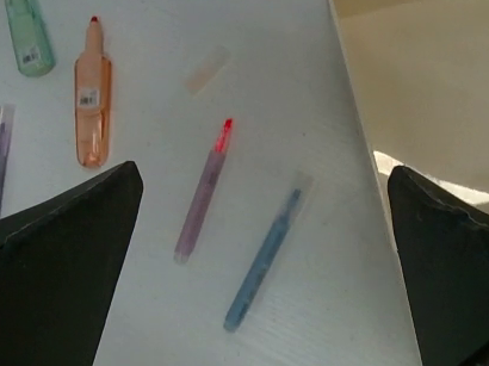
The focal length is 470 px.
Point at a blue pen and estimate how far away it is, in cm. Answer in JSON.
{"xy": [297, 196], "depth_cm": 32.9}
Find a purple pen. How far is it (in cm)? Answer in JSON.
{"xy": [206, 184], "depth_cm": 33.5}
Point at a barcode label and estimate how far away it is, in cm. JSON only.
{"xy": [87, 94], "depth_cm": 35.2}
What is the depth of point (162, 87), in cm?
35.6
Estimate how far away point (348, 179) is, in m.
0.327
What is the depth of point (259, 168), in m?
0.337
